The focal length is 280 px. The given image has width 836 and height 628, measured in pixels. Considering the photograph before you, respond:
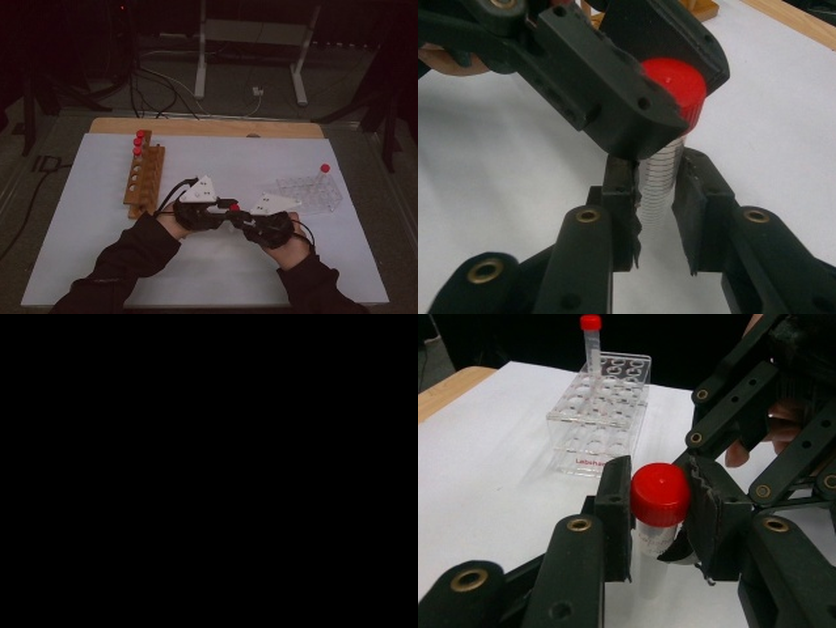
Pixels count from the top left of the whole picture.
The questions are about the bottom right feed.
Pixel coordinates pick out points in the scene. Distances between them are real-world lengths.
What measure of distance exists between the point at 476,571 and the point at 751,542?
0.06 m

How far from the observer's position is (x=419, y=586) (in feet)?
0.73

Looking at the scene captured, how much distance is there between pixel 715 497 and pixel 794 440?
0.05 metres

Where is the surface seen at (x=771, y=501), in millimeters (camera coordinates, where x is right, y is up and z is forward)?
(52, -11, 101)

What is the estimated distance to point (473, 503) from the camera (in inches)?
11.20

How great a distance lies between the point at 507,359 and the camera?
137.4 cm

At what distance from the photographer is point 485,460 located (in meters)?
0.33

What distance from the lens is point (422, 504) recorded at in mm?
282

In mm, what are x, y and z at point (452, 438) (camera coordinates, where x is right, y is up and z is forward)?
(-216, 40, 355)

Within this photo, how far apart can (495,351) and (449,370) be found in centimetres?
71.6

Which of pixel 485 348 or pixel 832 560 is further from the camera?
pixel 485 348

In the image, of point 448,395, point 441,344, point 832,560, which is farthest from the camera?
point 441,344

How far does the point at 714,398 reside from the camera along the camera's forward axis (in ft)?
0.44

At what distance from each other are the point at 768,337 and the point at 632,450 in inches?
8.51

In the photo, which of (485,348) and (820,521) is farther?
(485,348)

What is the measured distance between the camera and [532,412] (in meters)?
0.40

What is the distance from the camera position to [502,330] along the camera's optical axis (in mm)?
1260

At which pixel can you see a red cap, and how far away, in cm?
[660, 492], 8.6 cm
